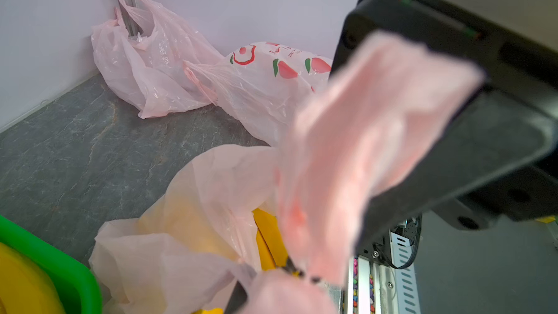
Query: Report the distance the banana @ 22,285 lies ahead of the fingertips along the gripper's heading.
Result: 7.4 cm
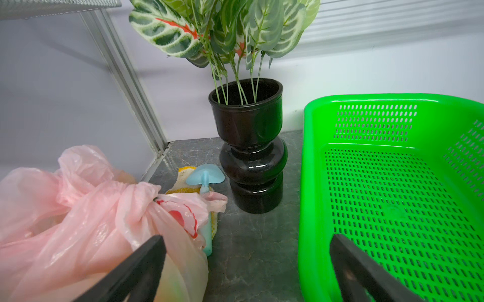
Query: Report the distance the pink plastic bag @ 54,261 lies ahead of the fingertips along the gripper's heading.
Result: 1.0 cm
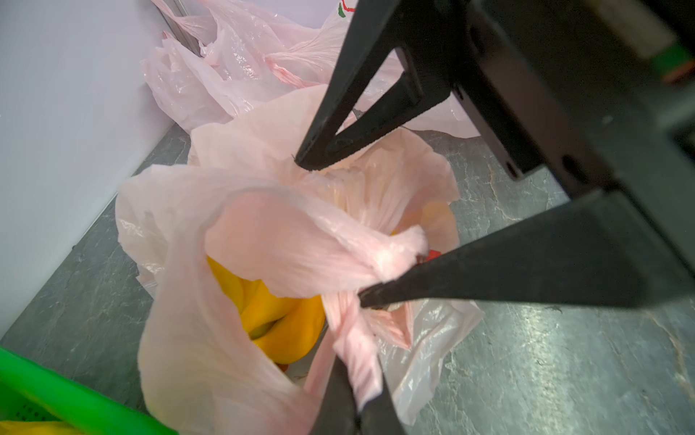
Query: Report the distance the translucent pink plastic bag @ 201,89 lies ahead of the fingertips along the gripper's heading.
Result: 31.1 cm
